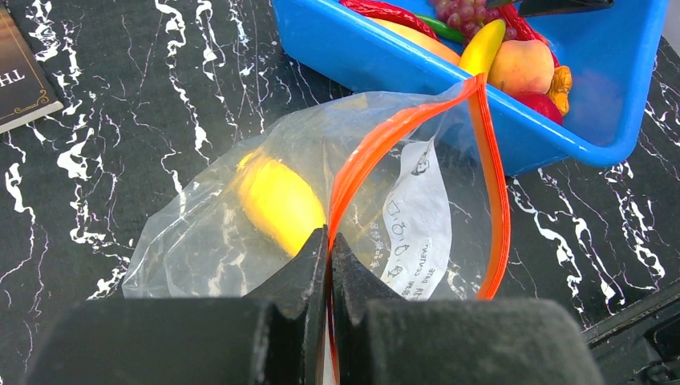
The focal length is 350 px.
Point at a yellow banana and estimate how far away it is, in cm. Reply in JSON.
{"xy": [480, 51], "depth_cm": 38.9}
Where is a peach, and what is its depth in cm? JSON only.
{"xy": [523, 67], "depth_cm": 39.1}
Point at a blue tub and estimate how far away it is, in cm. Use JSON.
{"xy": [605, 40], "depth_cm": 40.7}
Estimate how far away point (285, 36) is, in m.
0.383
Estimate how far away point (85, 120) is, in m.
0.361
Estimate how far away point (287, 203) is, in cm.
29.6
